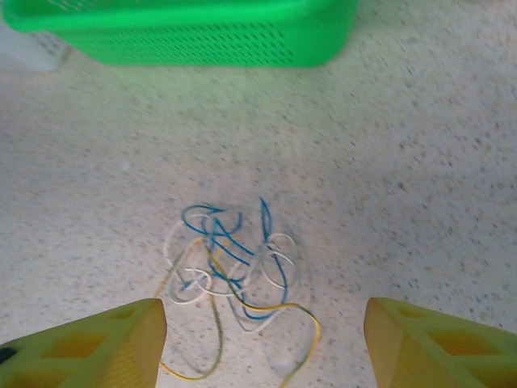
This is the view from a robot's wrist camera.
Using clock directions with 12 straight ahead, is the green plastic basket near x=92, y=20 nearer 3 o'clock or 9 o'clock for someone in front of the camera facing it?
3 o'clock
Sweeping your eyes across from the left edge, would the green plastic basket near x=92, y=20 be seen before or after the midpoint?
Before
